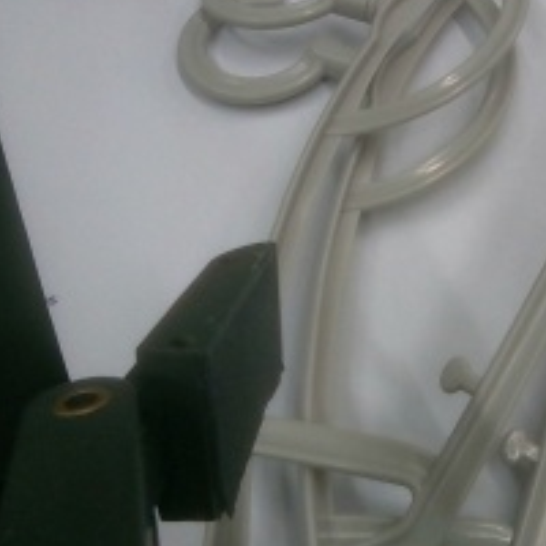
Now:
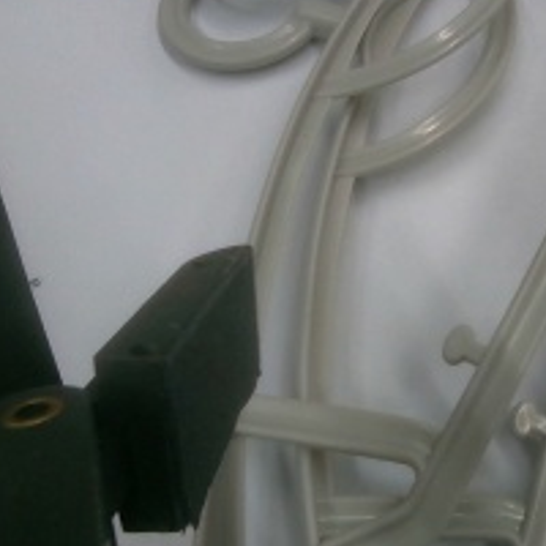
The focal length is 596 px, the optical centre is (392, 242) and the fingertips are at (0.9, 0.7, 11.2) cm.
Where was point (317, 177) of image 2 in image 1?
[325, 210]
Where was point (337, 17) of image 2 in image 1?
[347, 58]
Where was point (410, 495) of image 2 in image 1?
[406, 515]
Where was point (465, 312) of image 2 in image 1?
[462, 344]
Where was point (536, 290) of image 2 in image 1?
[534, 317]
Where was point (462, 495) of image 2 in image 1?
[455, 517]
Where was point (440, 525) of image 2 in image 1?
[434, 543]
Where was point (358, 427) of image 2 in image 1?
[359, 449]
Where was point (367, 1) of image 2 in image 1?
[378, 44]
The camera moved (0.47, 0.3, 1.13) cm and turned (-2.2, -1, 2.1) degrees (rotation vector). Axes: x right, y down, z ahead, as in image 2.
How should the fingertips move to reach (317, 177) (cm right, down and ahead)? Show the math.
Same point in image 1: (325, 210)
Lens distortion: small
With the camera's turn undone = (325, 210) rotated by (2.2, 1, -2.1) degrees = (334, 189)
Parallax in x = 334 - 317 = 17 px
Pixels from centre = 334 - 392 = -58 px
Depth = (focal length * move right - pixels from centre * move ahead) / parallax = (596 * 0.47 - (-58) * 1.13) / 17 = (280.12 - (-65.54)) / 17 = 345.66 / 17 = 20.3 cm
Right of the camera = (x - centre x) * depth / focal length = (317 - 392) * 20.3 / 596 = -2.6 cm
Down from the camera = (y - centre y) * depth / focal length = (177 - 242) * 20.3 / 596 = -2.2 cm
From the fingertips = (right, down, depth) - fingertips = (-2.6, -2.2, 20.3) - (0.9, 0.7, 11.2) = (-3.5, -2.9, 9.1) cm
Between the fingers? no
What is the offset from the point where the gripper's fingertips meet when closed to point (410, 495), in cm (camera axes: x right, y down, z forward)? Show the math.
Same point in image 1: (406, 515)
Lens distortion: small
With the camera's turn undone = (406, 515) rotated by (2.2, 1, -2.1) degrees = (426, 487)
Parallax in x = 426 - 410 = 16 px
Pixels from centre = 426 - 392 = 34 px
Depth = (focal length * move right - pixels from centre * move ahead) / parallax = (596 * 0.47 - 34 * 1.13) / 16 = (280.12 - 38.42) / 16 = 241.7 / 16 = 15.1 cm
Right of the camera = (x - centre x) * depth / focal length = (410 - 392) * 15.1 / 596 = 0.5 cm
Down from the camera = (y - centre y) * depth / focal length = (495 - 242) * 15.1 / 596 = 6.4 cm
From the fingertips = (right, down, depth) - fingertips = (0.5, 6.4, 15.1) - (0.9, 0.7, 11.2) = (-0.4, 5.7, 3.9) cm
Between the fingers? no
